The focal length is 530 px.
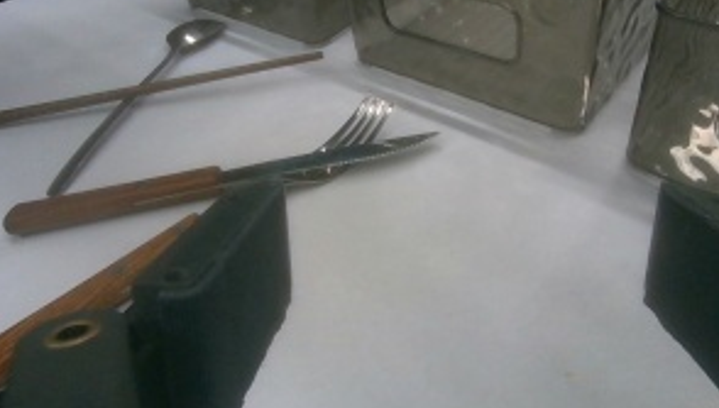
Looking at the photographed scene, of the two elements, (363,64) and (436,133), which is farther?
(363,64)

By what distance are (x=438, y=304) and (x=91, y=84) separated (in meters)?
0.282

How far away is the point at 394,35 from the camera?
0.292m

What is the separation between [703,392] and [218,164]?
23.2 centimetres

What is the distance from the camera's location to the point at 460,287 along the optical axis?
0.206 meters

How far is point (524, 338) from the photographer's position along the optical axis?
0.186m

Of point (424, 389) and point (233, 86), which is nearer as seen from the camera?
point (424, 389)

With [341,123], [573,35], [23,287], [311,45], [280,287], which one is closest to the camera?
[280,287]

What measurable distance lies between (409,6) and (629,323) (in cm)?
19.2

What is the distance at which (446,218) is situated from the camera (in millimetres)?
231

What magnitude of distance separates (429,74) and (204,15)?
207mm

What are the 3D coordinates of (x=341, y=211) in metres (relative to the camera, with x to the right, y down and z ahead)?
(-0.008, 0.003, 0.244)

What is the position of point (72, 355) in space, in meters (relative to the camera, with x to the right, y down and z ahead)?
(-0.030, 0.016, 0.061)

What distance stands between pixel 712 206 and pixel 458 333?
0.121 meters

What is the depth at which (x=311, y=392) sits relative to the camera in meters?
0.188

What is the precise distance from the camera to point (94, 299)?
8.53 inches

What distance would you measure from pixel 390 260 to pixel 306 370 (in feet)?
0.178

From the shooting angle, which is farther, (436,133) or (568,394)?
(436,133)

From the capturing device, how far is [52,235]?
0.265m

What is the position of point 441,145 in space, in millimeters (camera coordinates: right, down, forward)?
(42, -30, 265)

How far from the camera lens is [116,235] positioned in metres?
0.258

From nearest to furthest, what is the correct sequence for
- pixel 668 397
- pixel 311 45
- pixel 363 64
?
pixel 668 397 → pixel 363 64 → pixel 311 45

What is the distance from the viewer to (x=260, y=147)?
286 millimetres
